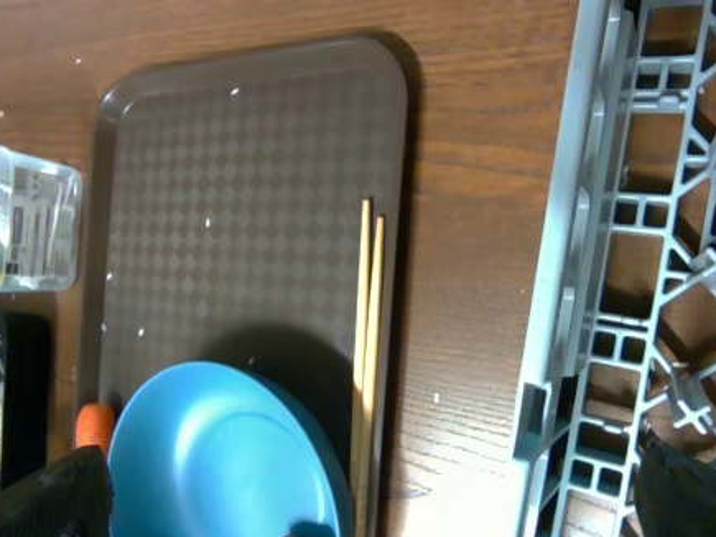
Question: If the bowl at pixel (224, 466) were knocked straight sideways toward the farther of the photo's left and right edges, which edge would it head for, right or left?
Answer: right

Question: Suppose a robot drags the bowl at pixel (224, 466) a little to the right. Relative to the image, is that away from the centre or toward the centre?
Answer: toward the centre

